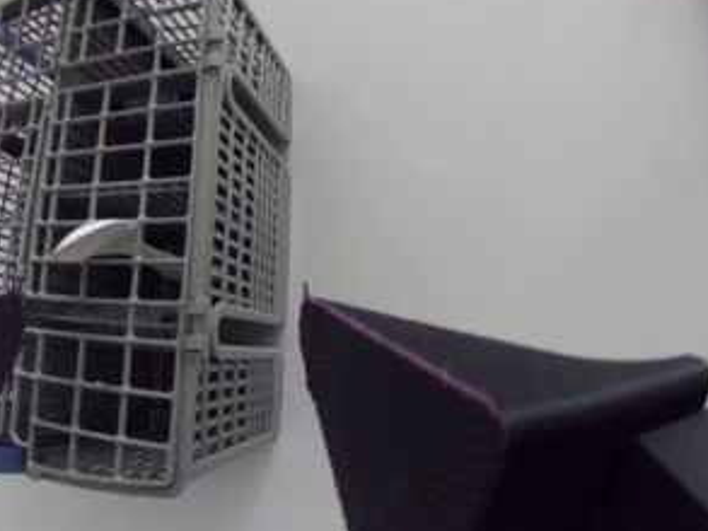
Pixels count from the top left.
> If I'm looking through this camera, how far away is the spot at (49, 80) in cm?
19.6 centimetres
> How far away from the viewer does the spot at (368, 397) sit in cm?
6.9 centimetres
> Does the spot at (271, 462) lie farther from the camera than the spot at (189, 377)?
Yes
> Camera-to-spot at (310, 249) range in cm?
29.2 centimetres
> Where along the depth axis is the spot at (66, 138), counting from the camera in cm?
18.9 centimetres
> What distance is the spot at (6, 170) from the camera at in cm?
19.1 centimetres
